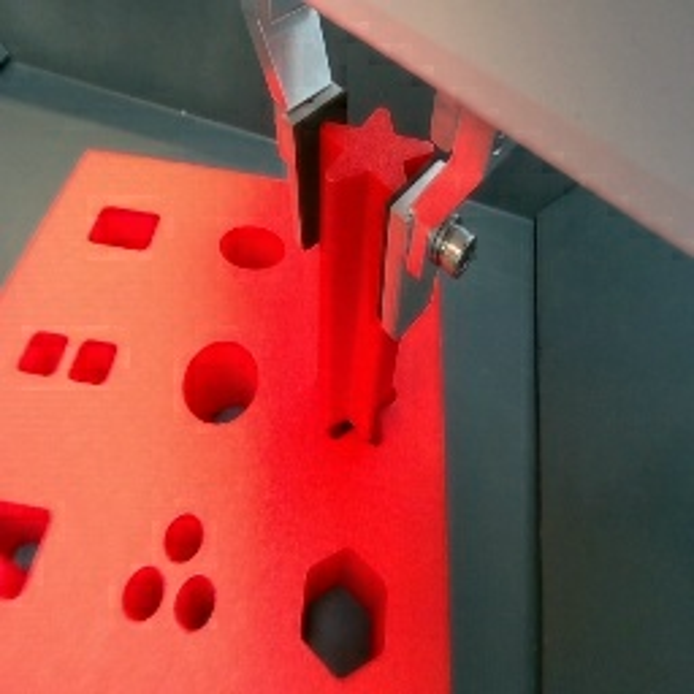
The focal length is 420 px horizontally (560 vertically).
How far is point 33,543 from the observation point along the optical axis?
0.653 feet

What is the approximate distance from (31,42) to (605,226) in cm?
49.7

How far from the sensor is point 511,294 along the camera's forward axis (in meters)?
0.313

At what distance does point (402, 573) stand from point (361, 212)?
0.365ft

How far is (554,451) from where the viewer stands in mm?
245

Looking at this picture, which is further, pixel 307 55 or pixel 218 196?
pixel 218 196

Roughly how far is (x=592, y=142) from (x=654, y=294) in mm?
232

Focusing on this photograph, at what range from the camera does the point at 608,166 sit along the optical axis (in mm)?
62

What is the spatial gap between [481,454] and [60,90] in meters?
0.424

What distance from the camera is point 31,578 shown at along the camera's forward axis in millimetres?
160

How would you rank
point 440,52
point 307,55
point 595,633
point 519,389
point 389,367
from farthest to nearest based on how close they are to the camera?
point 519,389
point 595,633
point 389,367
point 307,55
point 440,52

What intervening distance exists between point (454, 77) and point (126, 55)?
15.52 inches

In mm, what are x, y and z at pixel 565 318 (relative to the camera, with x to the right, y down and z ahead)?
(151, -14, 281)

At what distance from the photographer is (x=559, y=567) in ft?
0.701

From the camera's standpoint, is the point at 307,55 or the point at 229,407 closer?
the point at 307,55

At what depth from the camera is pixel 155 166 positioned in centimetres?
27.0

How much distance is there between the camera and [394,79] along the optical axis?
329 mm

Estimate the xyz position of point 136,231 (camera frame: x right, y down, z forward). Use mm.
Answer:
(-123, -53, 255)

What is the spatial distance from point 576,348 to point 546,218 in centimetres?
10.9

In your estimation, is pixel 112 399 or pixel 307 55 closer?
pixel 307 55

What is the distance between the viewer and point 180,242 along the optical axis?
242mm

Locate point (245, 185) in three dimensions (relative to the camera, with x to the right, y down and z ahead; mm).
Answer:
(-60, -77, 268)

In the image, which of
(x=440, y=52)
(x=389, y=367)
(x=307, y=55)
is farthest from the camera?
(x=389, y=367)
